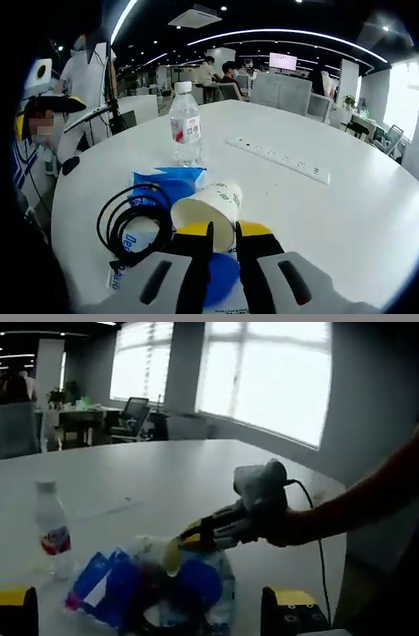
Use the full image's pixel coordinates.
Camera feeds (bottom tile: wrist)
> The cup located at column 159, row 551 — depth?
1.1 feet.
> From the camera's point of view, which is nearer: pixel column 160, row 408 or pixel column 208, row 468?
Pixel column 208, row 468.
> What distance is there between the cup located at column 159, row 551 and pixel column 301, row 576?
1.0 feet.
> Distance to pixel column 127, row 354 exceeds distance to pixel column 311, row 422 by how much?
4.9 feet.
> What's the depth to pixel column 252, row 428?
7.6 feet.
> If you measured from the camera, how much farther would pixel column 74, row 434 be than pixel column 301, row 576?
7.5 feet.
